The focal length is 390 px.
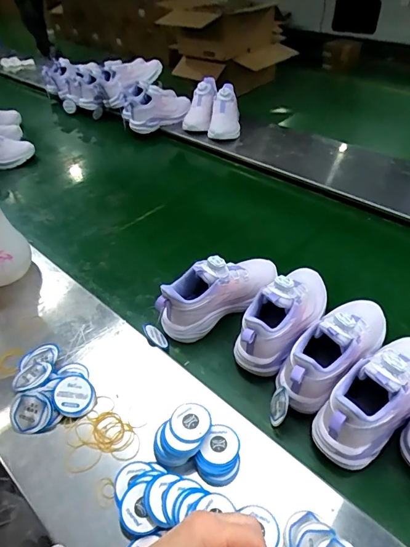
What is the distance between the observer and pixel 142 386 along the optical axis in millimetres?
527

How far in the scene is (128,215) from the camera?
858mm

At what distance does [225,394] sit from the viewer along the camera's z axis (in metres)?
0.545

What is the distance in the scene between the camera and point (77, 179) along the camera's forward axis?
104.5cm

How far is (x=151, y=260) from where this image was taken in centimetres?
76.1

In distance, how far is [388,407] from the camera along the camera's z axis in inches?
17.31

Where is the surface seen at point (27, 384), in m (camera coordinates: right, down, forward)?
(-0.235, 0.146, 0.513)

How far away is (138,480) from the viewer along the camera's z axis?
1.403ft

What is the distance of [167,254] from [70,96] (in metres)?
0.772

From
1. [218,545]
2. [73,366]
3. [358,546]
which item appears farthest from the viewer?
[73,366]

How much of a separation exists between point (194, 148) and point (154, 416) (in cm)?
82.6

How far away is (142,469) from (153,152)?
0.915 metres

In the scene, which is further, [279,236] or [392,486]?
[279,236]

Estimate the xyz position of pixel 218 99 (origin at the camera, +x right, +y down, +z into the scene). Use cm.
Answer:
(3.6, -47.8, 106.8)

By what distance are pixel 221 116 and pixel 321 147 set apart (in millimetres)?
280

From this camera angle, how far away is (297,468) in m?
0.449

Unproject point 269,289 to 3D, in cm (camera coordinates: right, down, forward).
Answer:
(9.2, 2.2, 55.5)

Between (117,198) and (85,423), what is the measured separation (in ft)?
1.908

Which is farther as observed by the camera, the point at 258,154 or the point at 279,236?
the point at 258,154

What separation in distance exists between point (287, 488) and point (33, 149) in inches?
40.08

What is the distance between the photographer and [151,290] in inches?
27.76

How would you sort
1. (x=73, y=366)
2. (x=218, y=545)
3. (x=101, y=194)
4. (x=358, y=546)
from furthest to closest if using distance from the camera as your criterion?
(x=101, y=194) → (x=73, y=366) → (x=358, y=546) → (x=218, y=545)

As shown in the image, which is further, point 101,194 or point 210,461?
point 101,194
